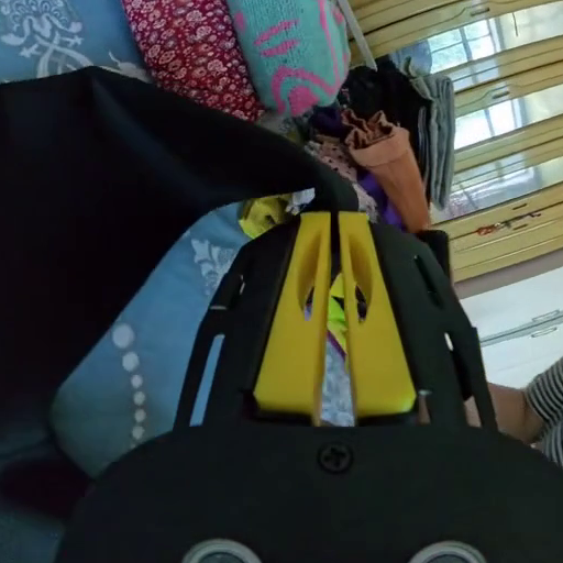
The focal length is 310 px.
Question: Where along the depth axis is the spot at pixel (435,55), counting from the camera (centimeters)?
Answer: Around 94.6 centimeters.

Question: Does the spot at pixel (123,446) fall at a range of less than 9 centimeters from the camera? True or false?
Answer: false

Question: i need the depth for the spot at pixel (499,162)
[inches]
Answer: It's about 47.0 inches away.

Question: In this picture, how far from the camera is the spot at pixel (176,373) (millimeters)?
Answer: Roughly 323 millimeters.

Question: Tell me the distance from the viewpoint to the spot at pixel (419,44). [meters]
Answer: Close to 0.935 meters.

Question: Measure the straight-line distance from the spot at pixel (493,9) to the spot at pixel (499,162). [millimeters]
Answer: About 741 millimeters, straight-line.

